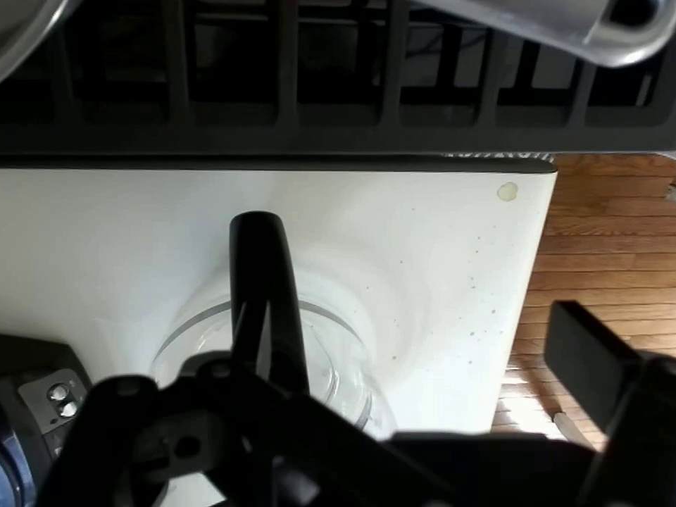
Operator: I need to know which of the point at [280, 309] and the point at [543, 63] is farther from the camera.
Robot: The point at [543, 63] is deeper.
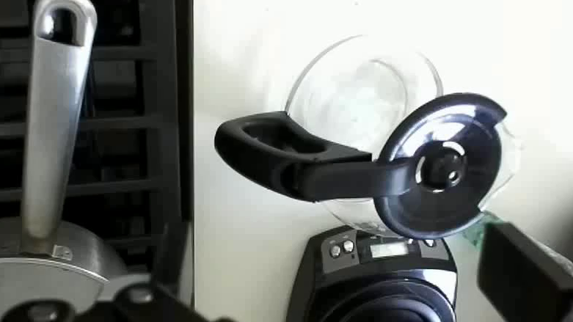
Operator: I need to know which of the point at [345, 38] and the point at [461, 108] is farther from the camera.
Robot: The point at [345, 38] is deeper.
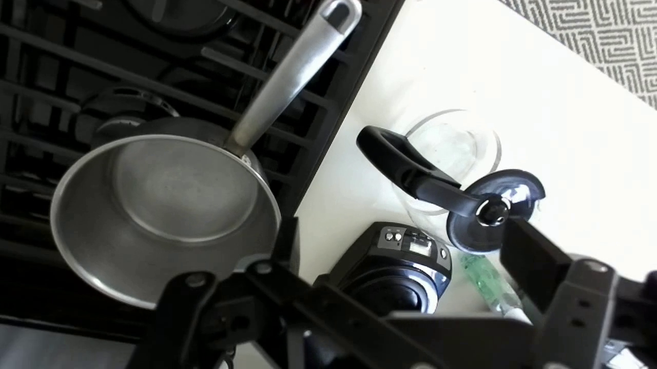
Operator: I need to know which of the point at [235, 171] and the white counter at [554, 123] is farther from the camera.
Robot: The white counter at [554, 123] is deeper.
